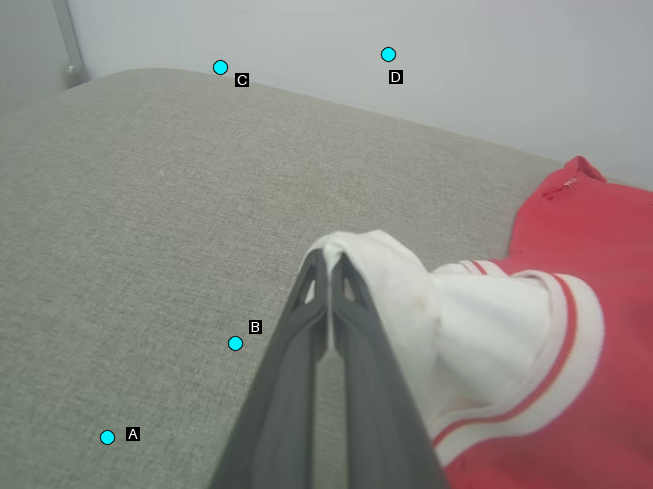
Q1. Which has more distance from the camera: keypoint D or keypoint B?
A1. Keypoint D.

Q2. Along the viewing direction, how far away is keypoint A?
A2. 135 mm.

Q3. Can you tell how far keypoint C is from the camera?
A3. 608 mm.

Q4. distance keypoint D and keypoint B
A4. 533 mm.

